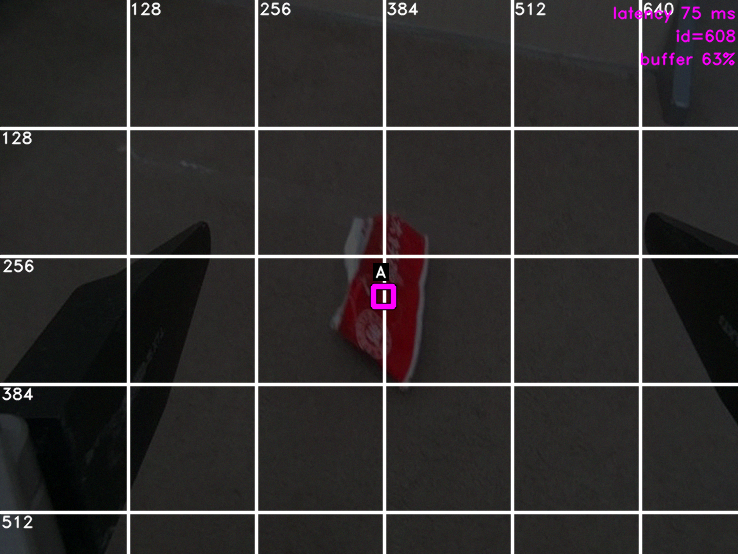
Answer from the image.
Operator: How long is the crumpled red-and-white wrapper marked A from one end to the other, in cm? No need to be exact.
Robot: It's about 15 cm long.
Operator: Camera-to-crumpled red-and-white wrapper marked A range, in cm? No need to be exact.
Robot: 54 cm.
